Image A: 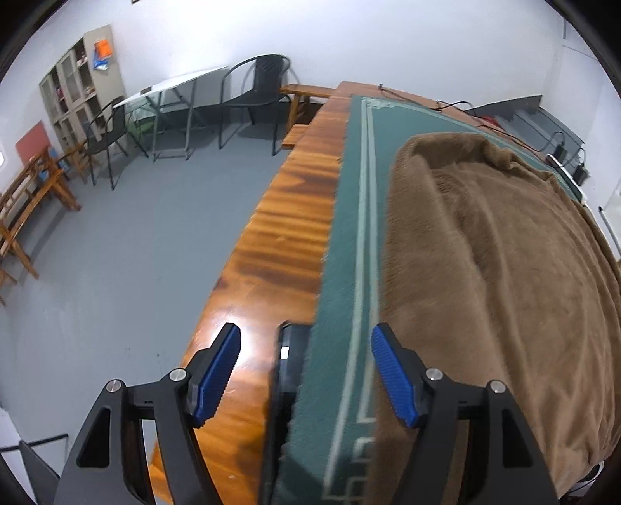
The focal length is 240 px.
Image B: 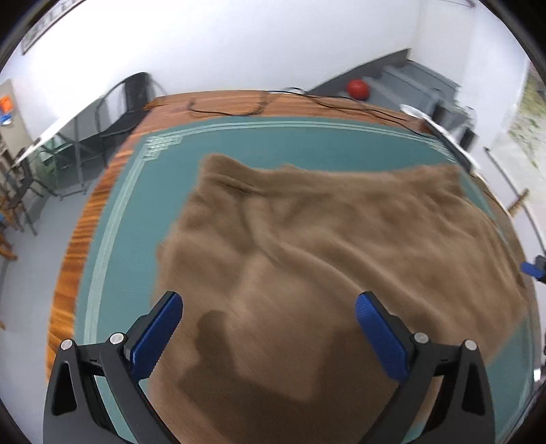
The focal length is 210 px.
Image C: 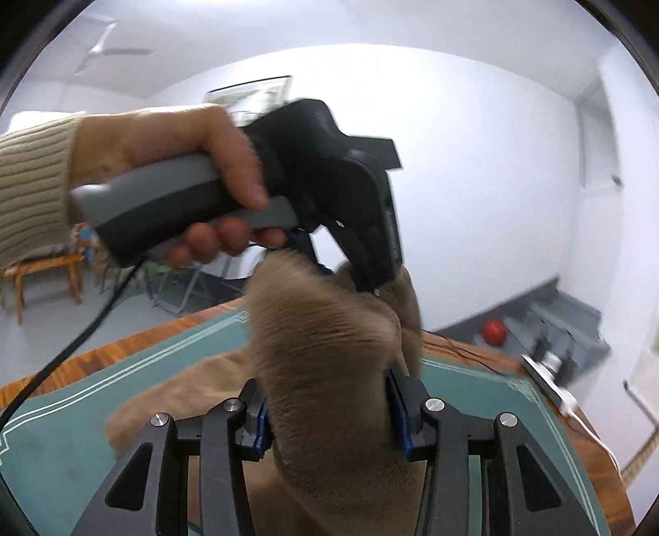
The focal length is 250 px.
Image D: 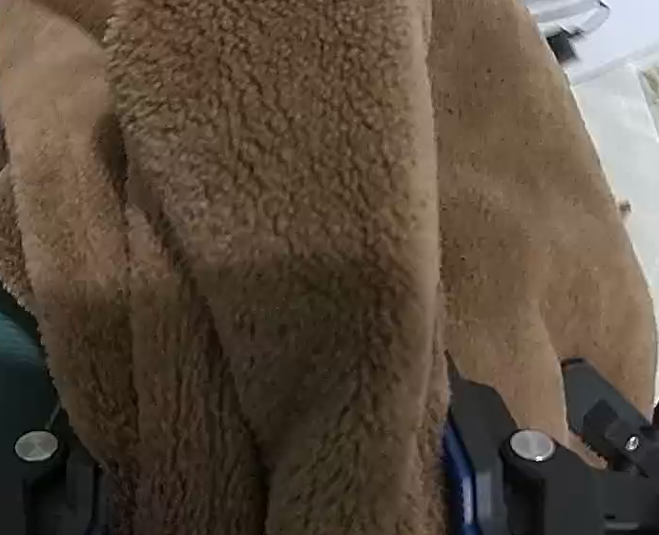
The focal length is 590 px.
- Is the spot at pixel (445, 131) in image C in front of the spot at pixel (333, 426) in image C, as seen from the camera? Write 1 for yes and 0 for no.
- 0
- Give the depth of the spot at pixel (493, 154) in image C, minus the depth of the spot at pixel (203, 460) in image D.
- 56.4 inches.
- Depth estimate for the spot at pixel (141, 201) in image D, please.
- 3.2 inches.
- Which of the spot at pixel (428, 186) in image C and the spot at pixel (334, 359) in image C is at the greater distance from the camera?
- The spot at pixel (428, 186) in image C.
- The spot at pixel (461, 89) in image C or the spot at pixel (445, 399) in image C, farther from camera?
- The spot at pixel (461, 89) in image C.
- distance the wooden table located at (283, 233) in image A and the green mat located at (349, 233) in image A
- 2.3 inches.
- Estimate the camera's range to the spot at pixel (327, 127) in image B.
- 14.0 inches.
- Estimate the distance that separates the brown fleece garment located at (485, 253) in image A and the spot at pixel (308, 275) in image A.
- 6.4 inches.
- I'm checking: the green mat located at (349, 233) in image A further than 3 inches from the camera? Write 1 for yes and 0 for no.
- 1
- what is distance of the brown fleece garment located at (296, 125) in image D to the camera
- 2.9 inches.
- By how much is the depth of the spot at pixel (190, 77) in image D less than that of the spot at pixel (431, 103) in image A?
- 17.5 inches.
